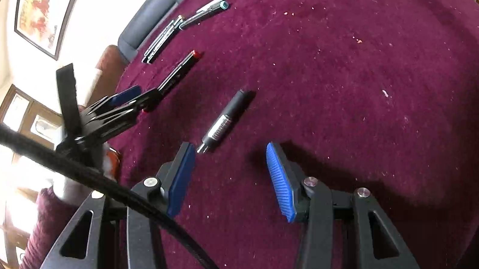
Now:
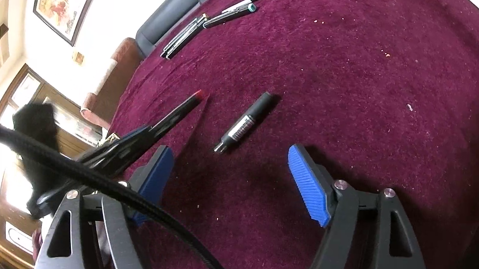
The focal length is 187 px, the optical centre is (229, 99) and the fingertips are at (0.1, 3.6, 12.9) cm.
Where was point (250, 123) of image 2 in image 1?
[227, 122]
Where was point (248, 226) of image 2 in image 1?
[236, 220]
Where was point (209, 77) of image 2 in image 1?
[188, 79]
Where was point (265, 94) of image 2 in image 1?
[240, 92]
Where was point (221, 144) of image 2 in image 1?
[203, 145]
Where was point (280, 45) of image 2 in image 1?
[253, 40]
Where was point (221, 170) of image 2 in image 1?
[206, 169]
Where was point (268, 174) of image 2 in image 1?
[249, 169]
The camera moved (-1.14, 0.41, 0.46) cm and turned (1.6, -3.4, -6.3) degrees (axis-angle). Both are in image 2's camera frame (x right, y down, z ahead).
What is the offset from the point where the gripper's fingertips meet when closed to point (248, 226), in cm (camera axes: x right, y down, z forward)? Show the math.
Match in image 1: (236, 220)
Lens distortion: too large to triangulate
Estimated depth ≈ 11.0 cm
Right of the camera ≈ 1.4 cm
Down from the camera ≈ 9.0 cm
Offset = (right, down, depth) − fingertips = (1.4, 9.0, 11.0) − (0.1, 3.6, 12.9) = (1.3, 5.4, -1.9) cm
Would closing now pinch that exact spot? no
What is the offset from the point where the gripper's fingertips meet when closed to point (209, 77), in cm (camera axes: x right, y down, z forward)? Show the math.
Match in image 1: (188, 79)
Lens distortion: small
Corrected for the turn = (188, 79) rotated by (-1.6, 3.4, 6.3) degrees = (202, 81)
Disparity in x = 202 − 209 = -7 px, too small to triangulate
Estimated depth ≈ 26.1 cm
Right of the camera = (x − centre x) × depth / focal length = (209 − 229) × 26.1 / 187 = -2.8 cm
Down from the camera = (y − centre y) × depth / focal length = (77 − 99) × 26.1 / 187 = -3.1 cm
Offset = (right, down, depth) − fingertips = (-2.8, -3.1, 26.1) − (0.1, 3.6, 12.9) = (-2.9, -6.7, 13.2) cm
Would closing now pinch that exact spot? no
